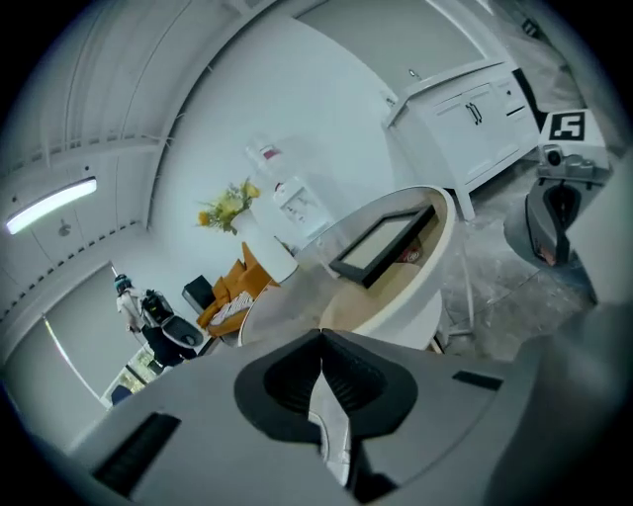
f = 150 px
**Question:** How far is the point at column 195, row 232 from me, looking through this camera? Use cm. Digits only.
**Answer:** 181.3

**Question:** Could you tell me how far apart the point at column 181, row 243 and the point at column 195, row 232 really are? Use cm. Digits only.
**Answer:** 57.2

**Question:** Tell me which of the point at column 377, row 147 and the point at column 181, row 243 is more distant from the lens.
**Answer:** point at column 181, row 243

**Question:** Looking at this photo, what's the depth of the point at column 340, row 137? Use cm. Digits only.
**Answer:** 99.2

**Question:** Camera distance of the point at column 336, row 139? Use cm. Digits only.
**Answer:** 100.5

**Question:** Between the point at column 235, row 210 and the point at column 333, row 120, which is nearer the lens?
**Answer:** point at column 235, row 210

